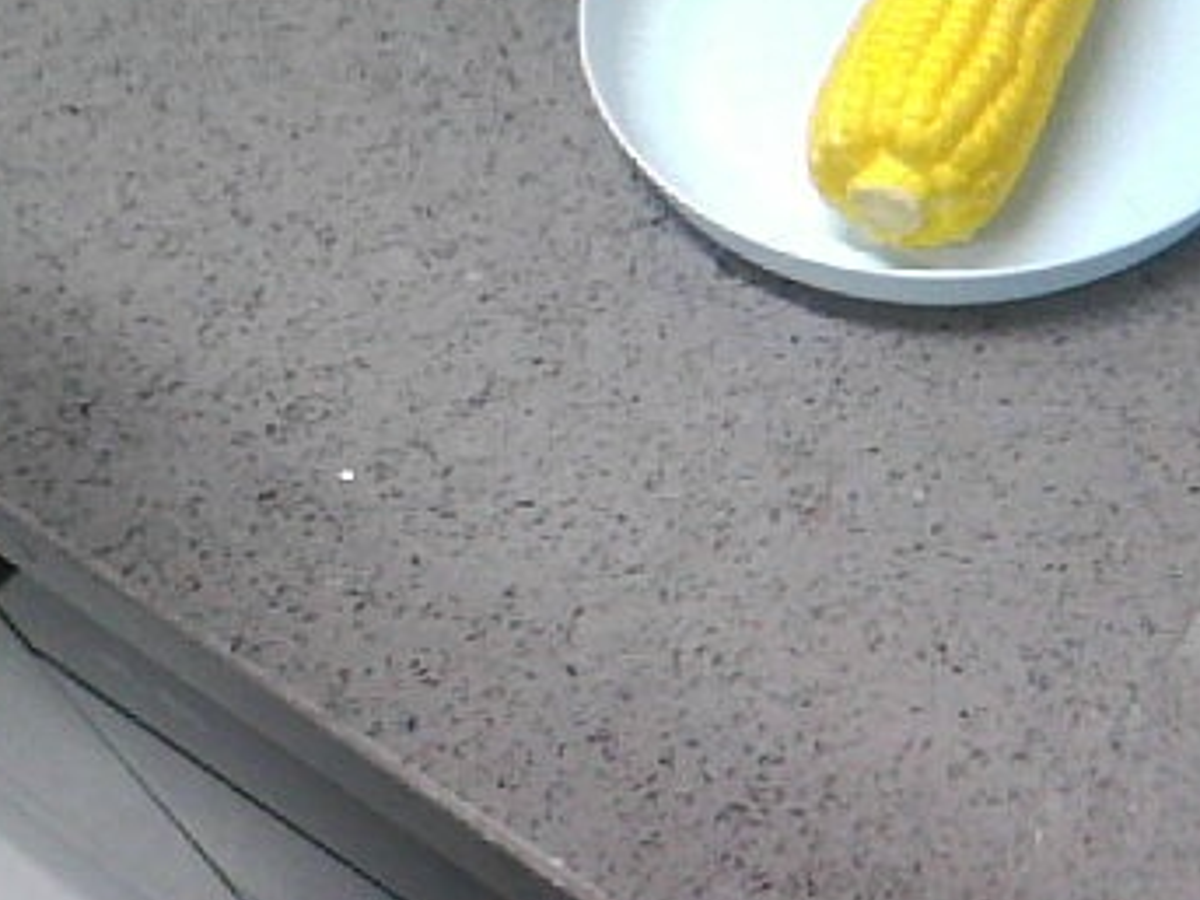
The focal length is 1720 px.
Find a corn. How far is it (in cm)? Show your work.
Position in the image: (935, 103)
Endpoints: (866, 6), (1054, 90)
Apparent size = √((1054 - 866)² + (90 - 6)²) = 206 px
Actual size ≈ 4.7 cm
Distance from the camera = focal length · actual size / apparent size = 1720 · 4.7 / 206 = 39.2 cm
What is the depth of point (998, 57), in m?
0.379
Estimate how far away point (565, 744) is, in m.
0.353
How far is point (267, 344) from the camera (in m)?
0.411
